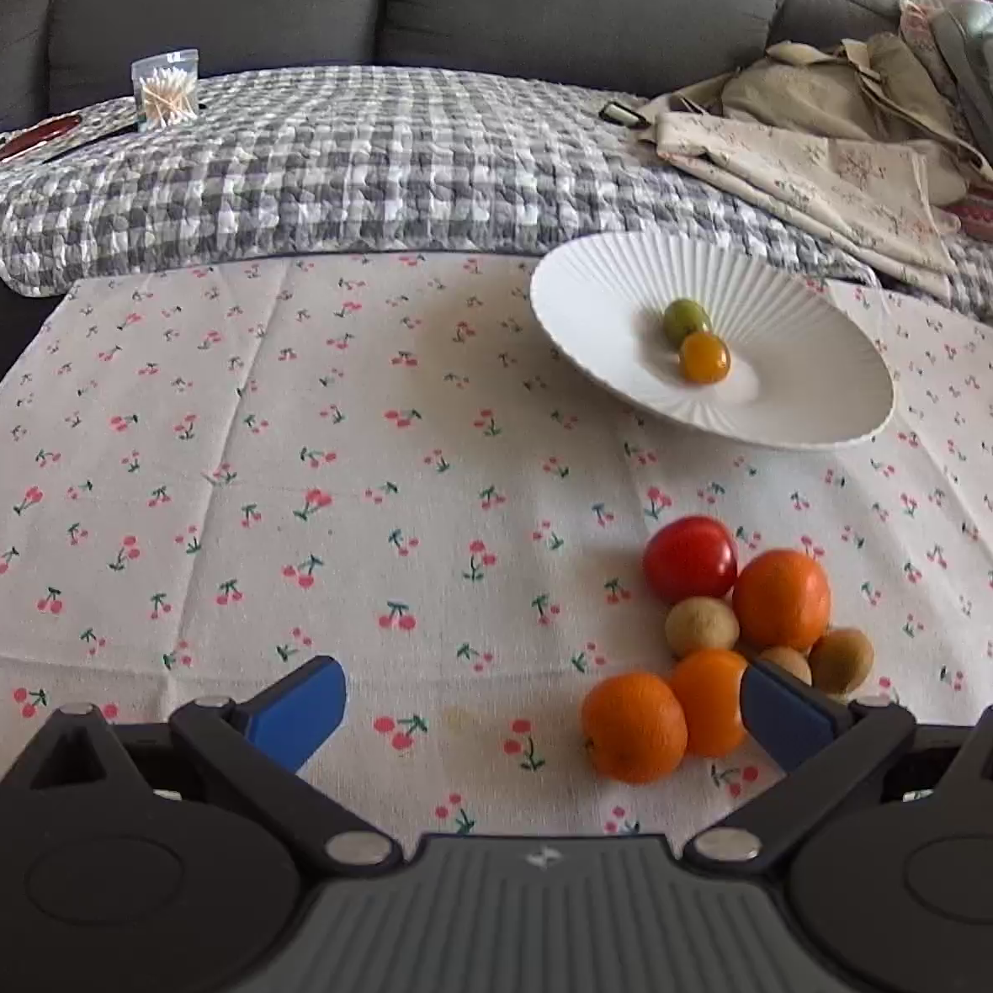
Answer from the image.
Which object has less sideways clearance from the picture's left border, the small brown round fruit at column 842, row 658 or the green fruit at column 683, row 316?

the green fruit

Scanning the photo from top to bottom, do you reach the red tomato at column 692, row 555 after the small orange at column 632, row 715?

no

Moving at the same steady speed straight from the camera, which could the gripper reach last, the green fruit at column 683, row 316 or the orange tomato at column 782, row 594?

the green fruit

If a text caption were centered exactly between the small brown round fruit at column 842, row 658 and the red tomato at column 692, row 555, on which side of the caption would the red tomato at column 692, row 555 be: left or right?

left

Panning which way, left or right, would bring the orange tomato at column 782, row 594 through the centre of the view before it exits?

right

